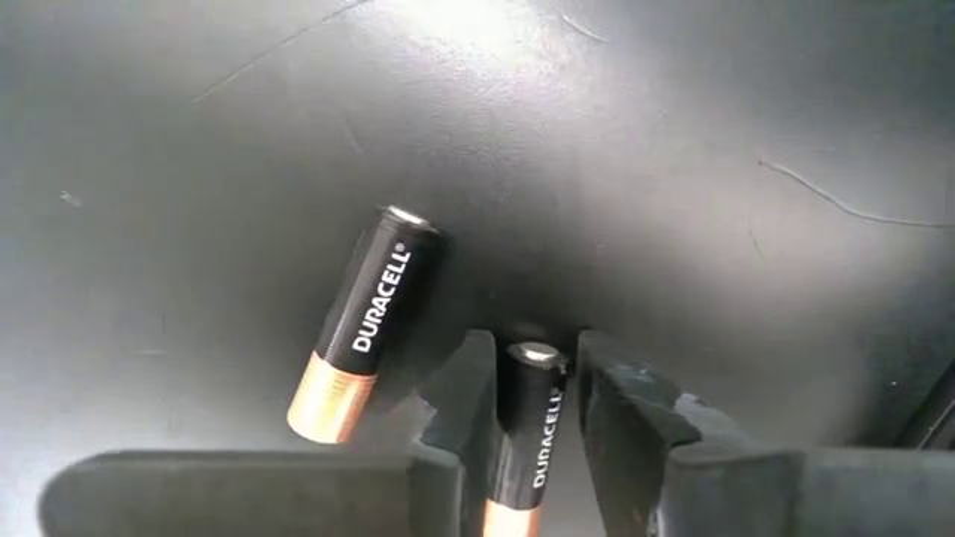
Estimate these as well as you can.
How far does the dark copper-ended battery located at (396,251) extend at its longest? Use a full sentence.
Answer:
Measured along its longest side, the dark copper-ended battery located at (396,251) is about 5.2cm.
Quick check: width of the dark copper-ended battery located at (396,251)? Use a full sentence.
Answer:
For the dark copper-ended battery located at (396,251), the width is 1.4cm.
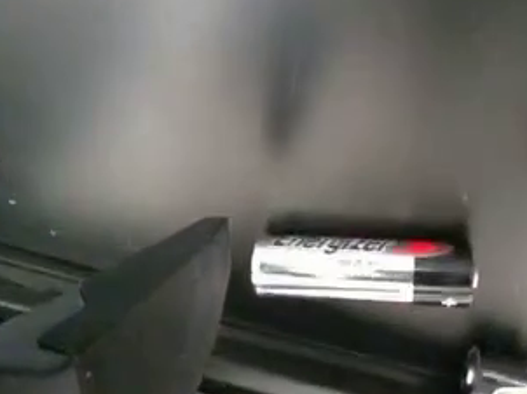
How far does the silvery-white battery located at (353,269) extend at its longest? Use a full sentence.
Answer:
Measured along its longest side, the silvery-white battery located at (353,269) is about 4.9cm.
Quick check: width of the silvery-white battery located at (353,269)? Use a full sentence.
Answer:
For the silvery-white battery located at (353,269), the width is 1.3cm.
